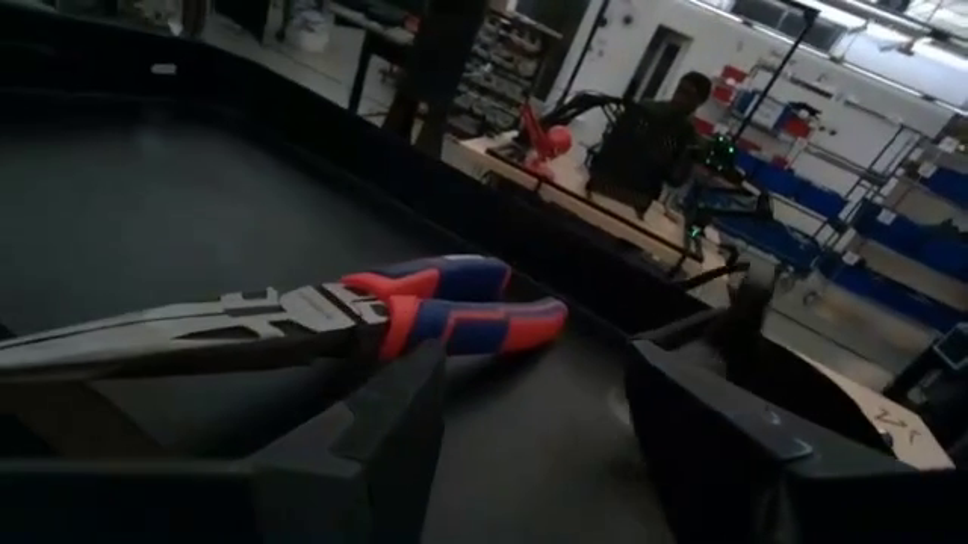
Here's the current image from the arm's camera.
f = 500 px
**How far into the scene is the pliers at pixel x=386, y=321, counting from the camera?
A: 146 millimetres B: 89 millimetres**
A

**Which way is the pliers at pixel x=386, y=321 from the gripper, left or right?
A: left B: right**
A

